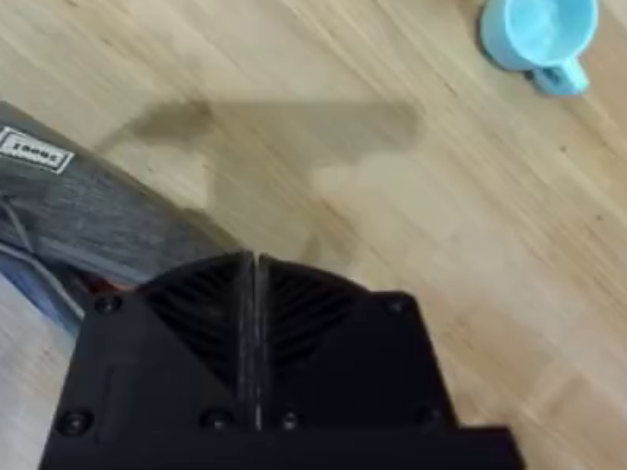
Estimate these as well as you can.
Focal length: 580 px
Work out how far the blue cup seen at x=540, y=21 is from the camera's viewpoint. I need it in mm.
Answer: 355 mm
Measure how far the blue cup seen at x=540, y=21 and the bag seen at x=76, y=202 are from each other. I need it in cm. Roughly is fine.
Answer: 28 cm
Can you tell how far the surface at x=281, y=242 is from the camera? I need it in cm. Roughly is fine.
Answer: 36 cm
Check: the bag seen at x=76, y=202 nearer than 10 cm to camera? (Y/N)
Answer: N
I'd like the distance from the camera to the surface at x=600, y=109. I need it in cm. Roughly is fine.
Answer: 40 cm
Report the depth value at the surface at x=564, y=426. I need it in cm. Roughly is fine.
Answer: 43 cm
